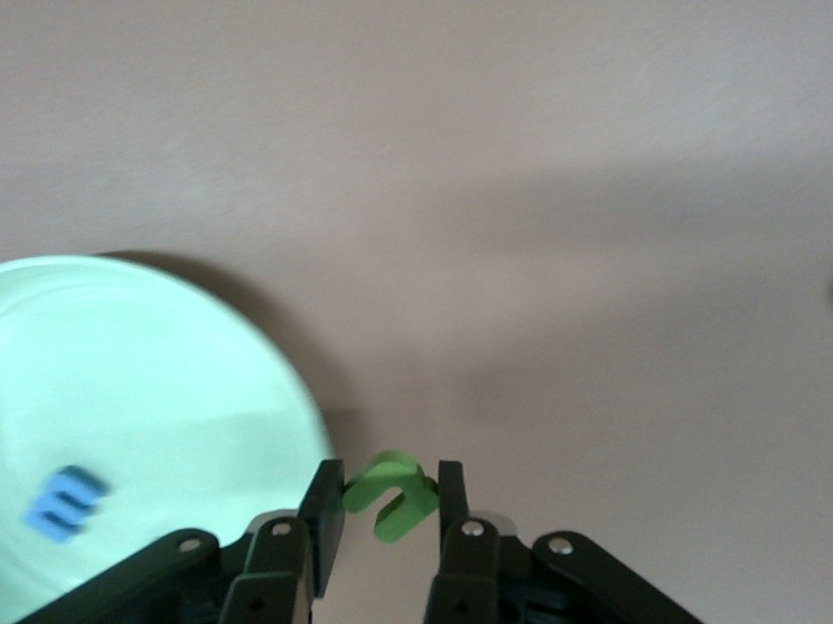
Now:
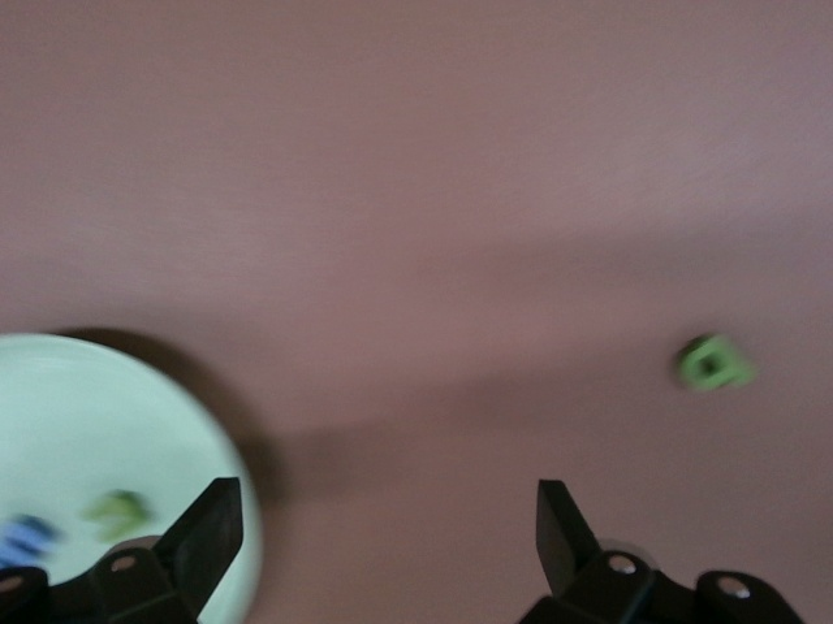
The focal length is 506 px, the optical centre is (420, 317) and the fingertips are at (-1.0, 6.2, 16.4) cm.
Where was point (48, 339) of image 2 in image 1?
[105, 264]
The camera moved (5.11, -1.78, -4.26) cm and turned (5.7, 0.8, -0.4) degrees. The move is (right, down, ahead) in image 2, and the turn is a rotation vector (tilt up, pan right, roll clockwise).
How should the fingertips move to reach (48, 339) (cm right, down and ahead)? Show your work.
Match in image 1: (105, 264)
Lens distortion: small
Without the rotation = (105, 264) rotated by (-5.7, -0.8, 0.4) degrees = (97, 312)
Parallax in x = 97 - 48 = 49 px
Pixels from centre = 97 - 420 = -323 px
Depth = (focal length · move right - pixels from centre · move ahead) / parallax = (506 · 5.11 - (-323) · (-4.26)) / 49 = (2585.66 - 1375.98) / 49 = 1209.68 / 49 = 24.7 cm
Right of the camera ≈ -18.4 cm
Down from the camera ≈ 1.1 cm
Offset = (right, down, depth) - fingertips = (-18.4, 1.1, 24.7) - (-1.0, 6.2, 16.4) = (-17.4, -5.1, 8.3) cm
Would closing now pinch that exact spot? no
